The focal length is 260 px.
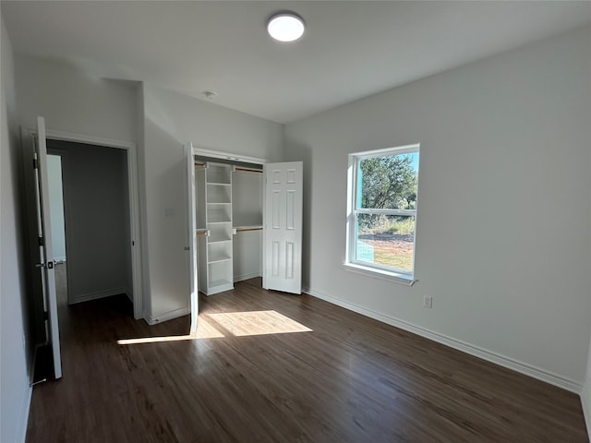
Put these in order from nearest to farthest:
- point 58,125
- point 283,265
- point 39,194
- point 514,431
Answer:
1. point 514,431
2. point 39,194
3. point 58,125
4. point 283,265

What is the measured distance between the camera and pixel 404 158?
9.61 ft

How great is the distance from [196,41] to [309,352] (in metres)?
2.84

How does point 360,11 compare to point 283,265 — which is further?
point 283,265

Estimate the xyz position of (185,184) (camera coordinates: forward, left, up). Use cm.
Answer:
(309, 132, 45)

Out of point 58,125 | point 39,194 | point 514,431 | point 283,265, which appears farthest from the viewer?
point 283,265

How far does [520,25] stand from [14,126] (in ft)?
12.7

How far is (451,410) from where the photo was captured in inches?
69.7

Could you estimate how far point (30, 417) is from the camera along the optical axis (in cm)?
167

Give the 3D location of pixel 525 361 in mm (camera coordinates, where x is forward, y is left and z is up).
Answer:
(2145, -1918, -1165)

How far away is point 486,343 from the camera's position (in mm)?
2332

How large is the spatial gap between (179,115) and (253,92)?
3.00 feet

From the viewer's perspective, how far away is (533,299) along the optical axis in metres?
2.10

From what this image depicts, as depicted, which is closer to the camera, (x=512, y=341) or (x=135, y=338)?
(x=512, y=341)

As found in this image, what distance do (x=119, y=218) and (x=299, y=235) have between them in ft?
8.92

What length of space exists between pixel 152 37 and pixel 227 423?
2.81 m

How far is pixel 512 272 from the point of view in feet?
7.15

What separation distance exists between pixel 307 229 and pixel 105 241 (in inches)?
117

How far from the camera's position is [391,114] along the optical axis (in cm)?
287

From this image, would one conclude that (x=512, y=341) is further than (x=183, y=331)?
No

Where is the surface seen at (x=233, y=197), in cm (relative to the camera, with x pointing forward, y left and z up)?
(453, 110, 41)

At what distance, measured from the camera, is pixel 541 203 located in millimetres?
2031

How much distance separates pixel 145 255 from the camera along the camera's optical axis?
2.96m
